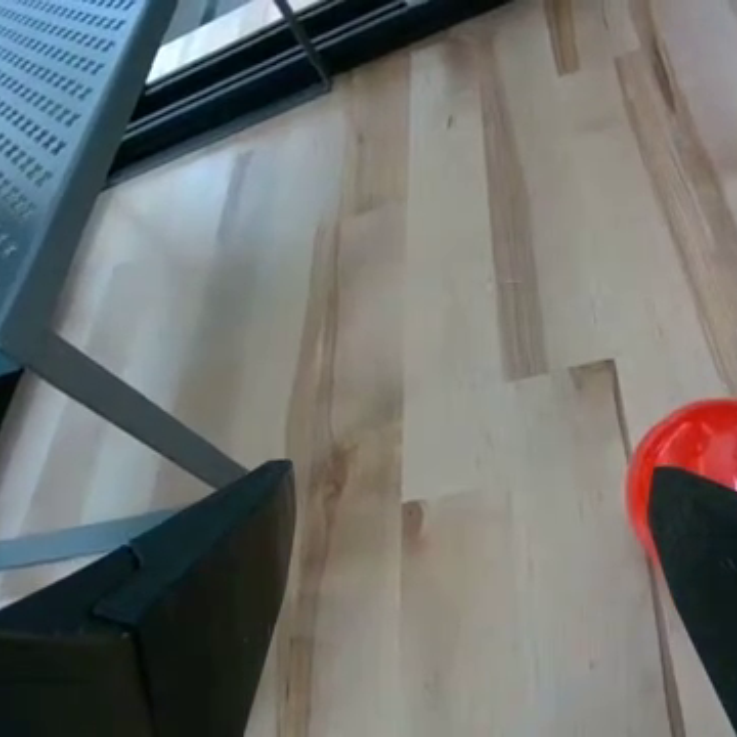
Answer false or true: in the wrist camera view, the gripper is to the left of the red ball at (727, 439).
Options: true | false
true
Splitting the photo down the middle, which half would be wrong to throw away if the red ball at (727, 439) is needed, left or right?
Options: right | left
right
